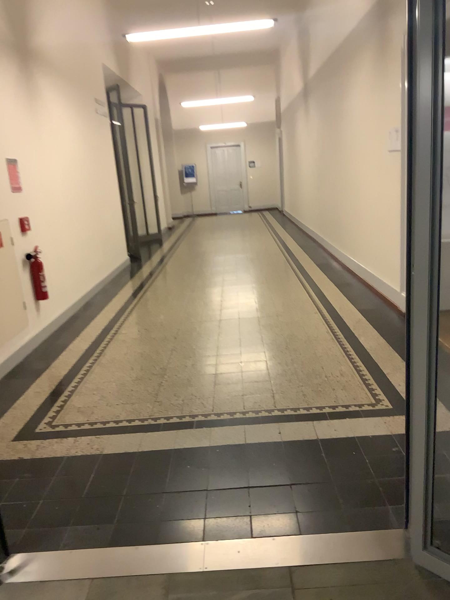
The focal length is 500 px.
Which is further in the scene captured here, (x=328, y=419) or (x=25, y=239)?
(x=25, y=239)

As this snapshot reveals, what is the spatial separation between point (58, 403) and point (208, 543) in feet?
6.06

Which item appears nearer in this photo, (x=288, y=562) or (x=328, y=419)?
(x=288, y=562)

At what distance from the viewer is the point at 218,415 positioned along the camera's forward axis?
10.3 ft

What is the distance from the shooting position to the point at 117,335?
4863 mm

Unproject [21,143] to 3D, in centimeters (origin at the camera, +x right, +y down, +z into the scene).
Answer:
(-191, -142, 470)

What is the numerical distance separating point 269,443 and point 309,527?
728mm

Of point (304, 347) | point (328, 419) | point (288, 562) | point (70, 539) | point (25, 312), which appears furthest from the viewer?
point (25, 312)

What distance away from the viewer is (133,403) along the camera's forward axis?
11.1 feet

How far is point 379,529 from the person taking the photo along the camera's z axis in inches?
79.6

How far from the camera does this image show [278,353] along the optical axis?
4.09m

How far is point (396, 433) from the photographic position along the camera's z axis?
8.99ft

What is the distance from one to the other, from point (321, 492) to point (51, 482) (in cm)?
136

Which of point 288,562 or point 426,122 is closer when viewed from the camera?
point 426,122

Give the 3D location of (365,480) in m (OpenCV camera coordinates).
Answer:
(0.67, 0.89, 2.36)

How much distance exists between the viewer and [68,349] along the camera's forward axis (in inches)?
182

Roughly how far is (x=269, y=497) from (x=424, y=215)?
1458 mm

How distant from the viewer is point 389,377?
348 centimetres

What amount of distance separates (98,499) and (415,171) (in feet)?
6.58

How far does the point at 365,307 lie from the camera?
16.4 ft

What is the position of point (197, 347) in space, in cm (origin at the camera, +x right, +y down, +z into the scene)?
(-24, 47, 435)

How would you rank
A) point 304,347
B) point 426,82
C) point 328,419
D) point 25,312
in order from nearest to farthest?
point 426,82, point 328,419, point 304,347, point 25,312

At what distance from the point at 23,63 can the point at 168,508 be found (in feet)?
14.3
